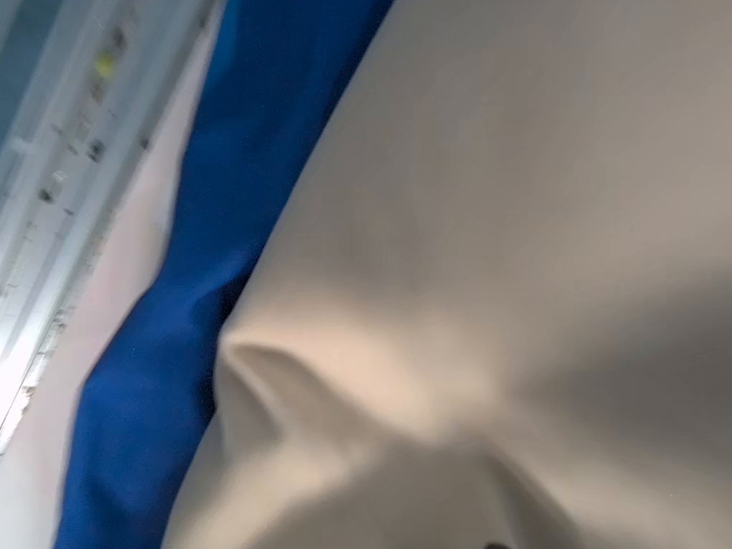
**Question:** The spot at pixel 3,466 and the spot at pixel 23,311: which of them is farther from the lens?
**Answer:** the spot at pixel 23,311

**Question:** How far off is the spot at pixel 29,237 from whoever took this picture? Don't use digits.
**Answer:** twenty centimetres

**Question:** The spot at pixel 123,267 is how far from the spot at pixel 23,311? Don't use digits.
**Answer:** eight centimetres

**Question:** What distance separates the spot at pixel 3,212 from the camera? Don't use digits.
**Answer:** nineteen centimetres

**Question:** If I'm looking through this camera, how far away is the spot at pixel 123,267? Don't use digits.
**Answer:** seventeen centimetres

